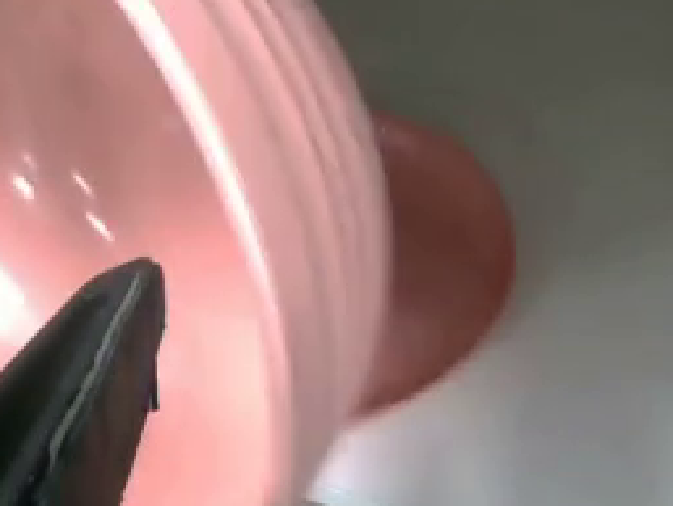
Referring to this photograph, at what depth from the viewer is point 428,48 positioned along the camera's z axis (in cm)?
47.3

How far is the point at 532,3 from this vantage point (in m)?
0.493

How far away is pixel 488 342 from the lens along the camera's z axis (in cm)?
33.8

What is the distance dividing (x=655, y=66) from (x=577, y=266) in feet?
0.491

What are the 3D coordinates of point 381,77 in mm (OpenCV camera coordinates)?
(25, -92, 460)

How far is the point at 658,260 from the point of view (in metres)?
0.358

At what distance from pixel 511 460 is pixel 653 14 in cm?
29.5

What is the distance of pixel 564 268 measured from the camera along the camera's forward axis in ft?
1.182

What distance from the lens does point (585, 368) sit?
0.326 m

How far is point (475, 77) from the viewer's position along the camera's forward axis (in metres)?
0.452

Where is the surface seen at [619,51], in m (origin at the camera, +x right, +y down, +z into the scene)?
(0.153, -0.108, 0.457)

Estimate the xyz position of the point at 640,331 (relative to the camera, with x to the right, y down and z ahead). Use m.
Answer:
(0.123, 0.032, 0.334)

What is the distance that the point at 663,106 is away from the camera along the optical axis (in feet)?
1.393

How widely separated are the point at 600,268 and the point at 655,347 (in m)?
0.045

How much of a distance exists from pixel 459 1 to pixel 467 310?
234 mm

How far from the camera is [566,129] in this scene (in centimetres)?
41.9
